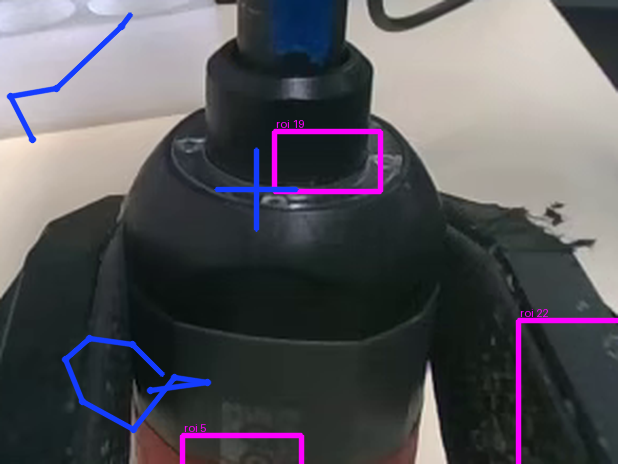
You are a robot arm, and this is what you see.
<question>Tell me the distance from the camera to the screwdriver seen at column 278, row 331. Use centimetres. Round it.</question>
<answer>About 7 cm.</answer>
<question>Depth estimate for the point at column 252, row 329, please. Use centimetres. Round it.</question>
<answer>Its depth is about 7 cm.</answer>
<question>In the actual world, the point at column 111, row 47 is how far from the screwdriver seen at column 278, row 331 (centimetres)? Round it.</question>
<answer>approx 39 cm</answer>
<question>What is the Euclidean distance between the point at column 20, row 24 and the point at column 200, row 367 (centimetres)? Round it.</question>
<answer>~41 cm</answer>
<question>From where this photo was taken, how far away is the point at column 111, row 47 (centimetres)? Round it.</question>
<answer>That's 43 cm.</answer>
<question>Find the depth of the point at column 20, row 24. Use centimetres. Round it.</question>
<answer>Approximately 43 cm.</answer>
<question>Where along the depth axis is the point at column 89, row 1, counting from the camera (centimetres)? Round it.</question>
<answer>Approximately 46 cm.</answer>
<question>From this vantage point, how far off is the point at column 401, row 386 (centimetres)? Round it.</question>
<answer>That's 8 cm.</answer>
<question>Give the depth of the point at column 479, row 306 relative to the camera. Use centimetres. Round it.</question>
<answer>About 8 cm.</answer>
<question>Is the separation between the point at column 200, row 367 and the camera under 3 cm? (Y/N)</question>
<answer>N</answer>
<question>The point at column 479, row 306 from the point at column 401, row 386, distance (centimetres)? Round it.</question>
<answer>The distance is about 1 cm.</answer>
